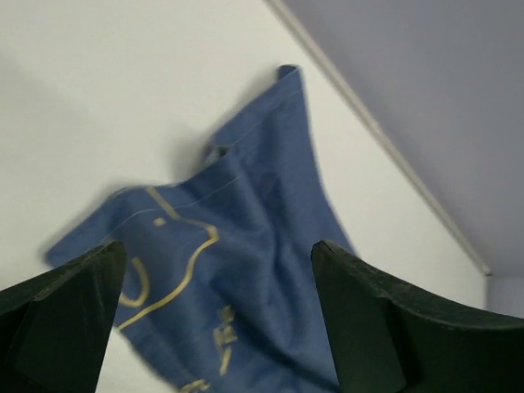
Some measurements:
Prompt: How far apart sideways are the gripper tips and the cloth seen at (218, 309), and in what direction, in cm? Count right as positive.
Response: -0.6

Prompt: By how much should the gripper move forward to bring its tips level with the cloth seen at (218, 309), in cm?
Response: 4.8

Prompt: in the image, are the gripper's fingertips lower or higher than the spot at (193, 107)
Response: lower

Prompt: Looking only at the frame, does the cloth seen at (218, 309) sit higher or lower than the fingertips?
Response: lower

